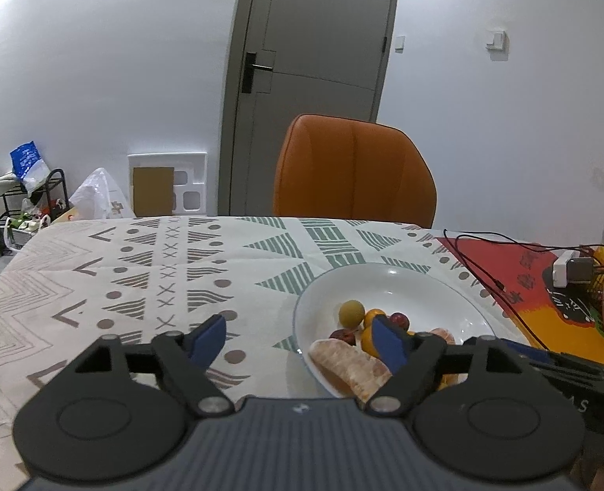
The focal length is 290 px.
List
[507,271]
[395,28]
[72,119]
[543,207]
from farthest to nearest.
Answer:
[395,28]
[72,119]
[543,207]
[507,271]

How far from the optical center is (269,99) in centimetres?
143.7

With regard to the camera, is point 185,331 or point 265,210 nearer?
point 185,331

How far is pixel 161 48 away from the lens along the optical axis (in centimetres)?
113.6

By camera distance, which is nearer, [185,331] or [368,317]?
[185,331]

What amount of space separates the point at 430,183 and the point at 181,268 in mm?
693

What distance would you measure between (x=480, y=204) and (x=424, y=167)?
375 millimetres

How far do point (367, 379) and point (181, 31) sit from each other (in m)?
1.67

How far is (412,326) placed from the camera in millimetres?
290

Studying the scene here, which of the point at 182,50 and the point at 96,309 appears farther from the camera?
the point at 182,50

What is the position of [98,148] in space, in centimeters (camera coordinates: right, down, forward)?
(-115.9, -55.6, 129.9)

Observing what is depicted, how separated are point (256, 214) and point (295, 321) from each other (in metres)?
1.56

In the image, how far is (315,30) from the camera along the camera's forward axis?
1275mm

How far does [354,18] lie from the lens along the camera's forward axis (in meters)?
1.27

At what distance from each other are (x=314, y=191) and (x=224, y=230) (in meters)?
0.31

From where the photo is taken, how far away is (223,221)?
0.44 meters

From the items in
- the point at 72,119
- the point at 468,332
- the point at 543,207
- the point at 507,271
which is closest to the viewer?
the point at 468,332

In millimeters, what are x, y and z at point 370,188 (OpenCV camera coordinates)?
(185, -156, 768)

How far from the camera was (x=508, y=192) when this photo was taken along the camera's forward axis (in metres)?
0.80

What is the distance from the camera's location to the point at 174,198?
5.047 feet

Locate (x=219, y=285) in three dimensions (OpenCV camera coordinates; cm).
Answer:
(-8.8, 4.3, 30.1)

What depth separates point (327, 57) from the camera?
4.506ft

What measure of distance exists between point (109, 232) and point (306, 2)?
1.57 metres
